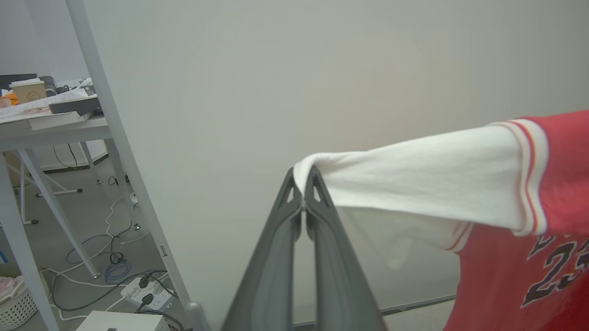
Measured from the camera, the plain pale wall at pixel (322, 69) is 0.372 meters away.
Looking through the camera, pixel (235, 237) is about 0.517 meters away.
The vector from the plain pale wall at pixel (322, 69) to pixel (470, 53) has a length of 0.254 meters.
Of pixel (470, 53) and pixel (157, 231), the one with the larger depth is pixel (157, 231).
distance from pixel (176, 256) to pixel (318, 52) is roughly 0.551 meters
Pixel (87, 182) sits 2.030 meters from the camera.
